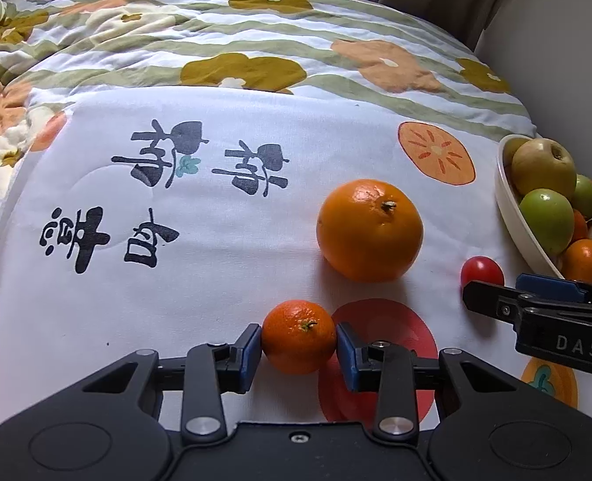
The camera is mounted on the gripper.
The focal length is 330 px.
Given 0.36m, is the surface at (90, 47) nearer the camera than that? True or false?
False
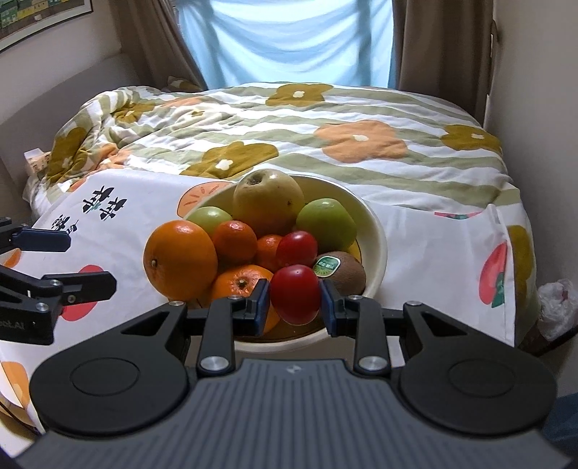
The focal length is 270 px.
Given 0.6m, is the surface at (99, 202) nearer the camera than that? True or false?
True
